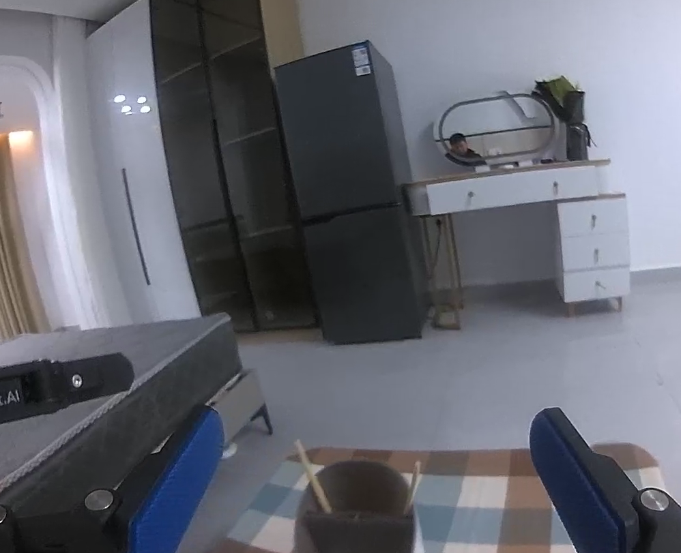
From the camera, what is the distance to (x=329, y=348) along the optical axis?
2.09 meters

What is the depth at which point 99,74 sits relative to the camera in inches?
92.05

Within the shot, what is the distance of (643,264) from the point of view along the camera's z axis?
1967 millimetres

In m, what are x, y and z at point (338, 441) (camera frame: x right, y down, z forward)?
(-0.014, 0.531, 1.286)

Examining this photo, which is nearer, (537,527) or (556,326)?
(537,527)

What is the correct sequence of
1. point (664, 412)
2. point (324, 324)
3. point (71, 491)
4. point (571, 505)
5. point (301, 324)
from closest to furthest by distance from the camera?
point (571, 505), point (71, 491), point (664, 412), point (324, 324), point (301, 324)

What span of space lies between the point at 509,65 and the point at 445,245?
3.571 feet

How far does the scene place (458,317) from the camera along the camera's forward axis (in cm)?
212.3

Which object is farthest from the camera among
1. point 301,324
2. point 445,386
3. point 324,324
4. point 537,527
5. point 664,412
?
point 301,324

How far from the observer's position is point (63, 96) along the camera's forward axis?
7.354 ft

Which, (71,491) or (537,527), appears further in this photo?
(71,491)

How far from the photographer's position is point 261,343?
2.35 metres

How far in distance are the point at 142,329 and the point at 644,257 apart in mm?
2537

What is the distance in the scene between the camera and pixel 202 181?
2.24m

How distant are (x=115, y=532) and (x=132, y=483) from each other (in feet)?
0.05

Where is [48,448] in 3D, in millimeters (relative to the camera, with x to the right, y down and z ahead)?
(-603, 334, 650)

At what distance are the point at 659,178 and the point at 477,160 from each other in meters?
1.08

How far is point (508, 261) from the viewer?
2.26 meters

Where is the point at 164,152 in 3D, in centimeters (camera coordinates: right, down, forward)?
(-106.4, -74.4, 229.0)

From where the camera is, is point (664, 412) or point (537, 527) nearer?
point (537, 527)

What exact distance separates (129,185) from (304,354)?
62.78 inches

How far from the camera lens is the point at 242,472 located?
1.20 metres

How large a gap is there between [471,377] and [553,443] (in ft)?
4.96
